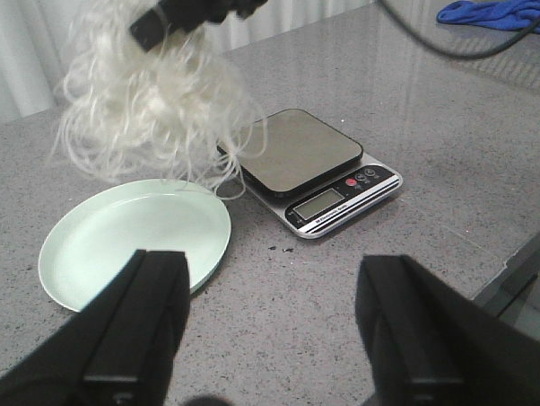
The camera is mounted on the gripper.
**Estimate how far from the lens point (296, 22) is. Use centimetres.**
93.7

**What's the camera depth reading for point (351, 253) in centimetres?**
43.3

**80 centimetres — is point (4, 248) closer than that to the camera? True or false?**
true

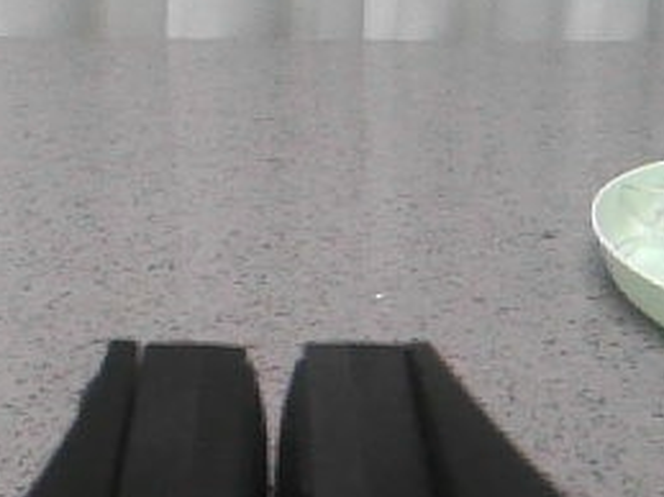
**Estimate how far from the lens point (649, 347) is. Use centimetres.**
39.1

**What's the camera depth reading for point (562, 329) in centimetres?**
40.1

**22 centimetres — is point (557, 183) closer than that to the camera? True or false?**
false

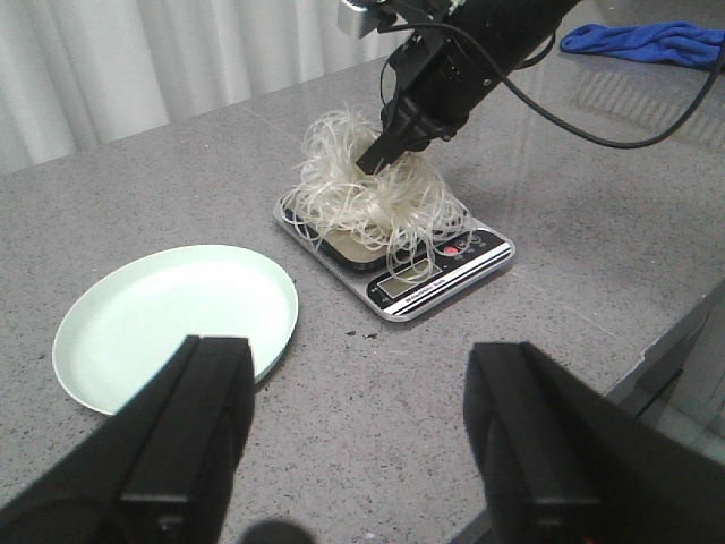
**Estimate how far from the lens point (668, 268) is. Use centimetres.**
49.1

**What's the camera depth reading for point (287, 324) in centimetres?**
43.2

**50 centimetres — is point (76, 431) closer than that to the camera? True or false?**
true

